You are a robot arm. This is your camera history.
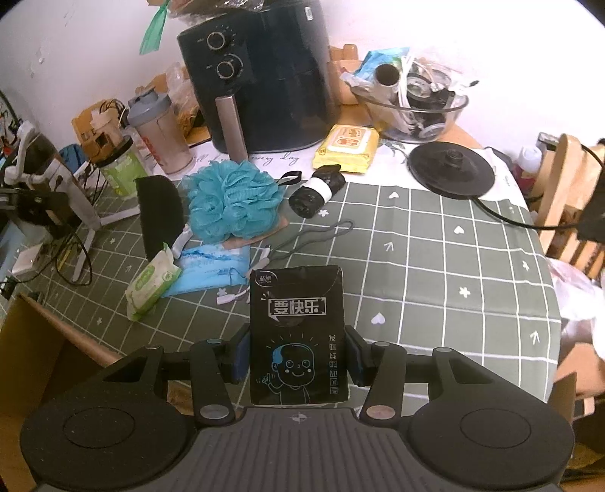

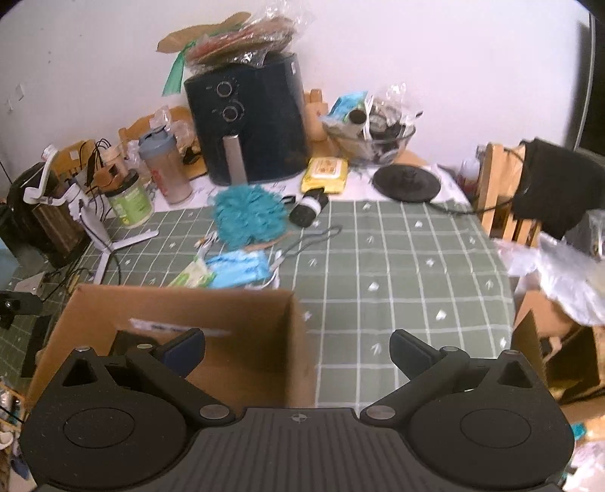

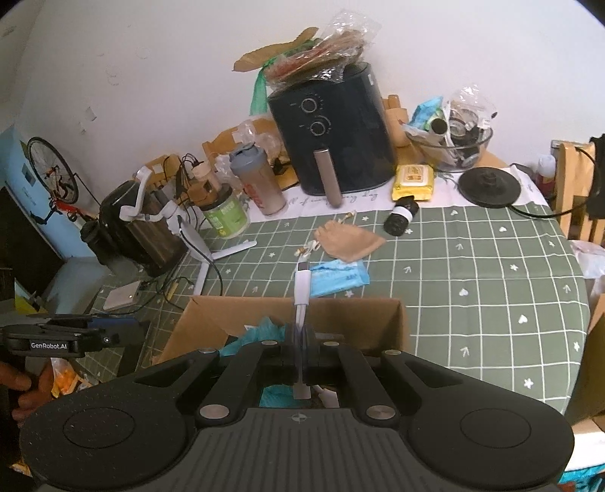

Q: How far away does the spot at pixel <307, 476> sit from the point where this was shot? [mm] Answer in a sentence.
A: The depth is 39 mm.
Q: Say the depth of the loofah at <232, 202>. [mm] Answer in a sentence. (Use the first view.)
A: The depth is 317 mm.
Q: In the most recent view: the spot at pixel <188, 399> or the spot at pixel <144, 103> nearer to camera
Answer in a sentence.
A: That would be the spot at pixel <188, 399>.
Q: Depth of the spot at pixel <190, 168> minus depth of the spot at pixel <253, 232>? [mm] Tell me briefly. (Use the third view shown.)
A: Looks like 380 mm.
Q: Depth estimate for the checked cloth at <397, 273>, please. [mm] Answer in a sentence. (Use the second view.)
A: The checked cloth at <397, 273> sits about 420 mm away.
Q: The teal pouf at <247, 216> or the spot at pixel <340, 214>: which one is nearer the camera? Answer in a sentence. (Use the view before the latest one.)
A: The teal pouf at <247, 216> is closest.
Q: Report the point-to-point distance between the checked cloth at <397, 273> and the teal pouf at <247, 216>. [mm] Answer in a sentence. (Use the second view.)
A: They're about 246 mm apart.
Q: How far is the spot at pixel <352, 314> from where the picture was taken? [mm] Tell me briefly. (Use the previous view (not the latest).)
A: Depth: 384 mm.
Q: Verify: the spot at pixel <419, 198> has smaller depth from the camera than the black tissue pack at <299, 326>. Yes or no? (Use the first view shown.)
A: No
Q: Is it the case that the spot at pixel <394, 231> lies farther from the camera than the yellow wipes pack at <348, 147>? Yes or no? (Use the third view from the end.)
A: No
